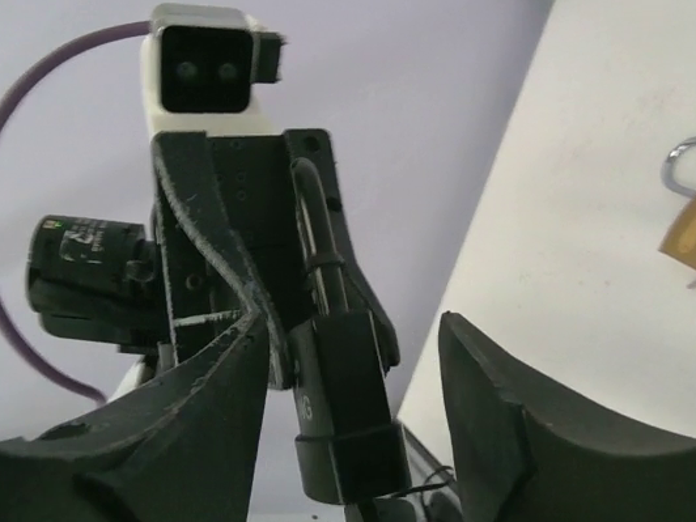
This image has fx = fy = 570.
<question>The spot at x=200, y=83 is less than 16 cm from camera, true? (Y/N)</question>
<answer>N</answer>
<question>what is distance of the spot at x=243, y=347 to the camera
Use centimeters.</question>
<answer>It's roughly 11.5 cm from the lens.</answer>
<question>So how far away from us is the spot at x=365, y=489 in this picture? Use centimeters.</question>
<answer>The spot at x=365, y=489 sits about 14.5 cm away.</answer>
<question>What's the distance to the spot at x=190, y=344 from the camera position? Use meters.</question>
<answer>Roughly 0.233 m.</answer>
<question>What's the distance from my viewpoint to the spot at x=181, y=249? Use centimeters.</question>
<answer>The spot at x=181, y=249 sits about 24.1 cm away.</answer>
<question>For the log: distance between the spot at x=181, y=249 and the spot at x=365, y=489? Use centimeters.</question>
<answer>The distance is about 13.8 cm.</answer>
